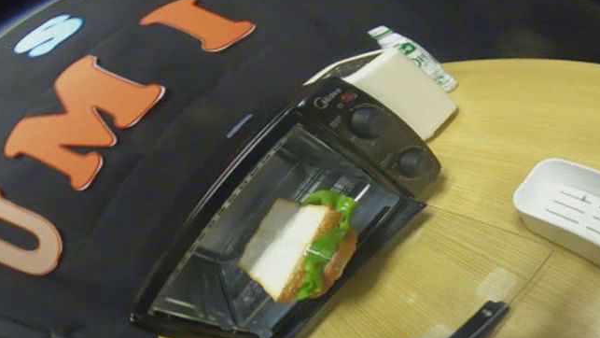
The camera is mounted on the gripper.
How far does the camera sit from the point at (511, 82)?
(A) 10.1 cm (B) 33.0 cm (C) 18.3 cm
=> B
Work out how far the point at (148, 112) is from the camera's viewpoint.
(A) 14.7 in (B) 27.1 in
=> B
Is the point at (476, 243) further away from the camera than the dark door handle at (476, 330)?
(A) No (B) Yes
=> B
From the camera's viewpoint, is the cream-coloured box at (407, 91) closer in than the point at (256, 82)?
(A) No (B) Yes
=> B
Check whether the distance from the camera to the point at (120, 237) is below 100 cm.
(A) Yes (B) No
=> A
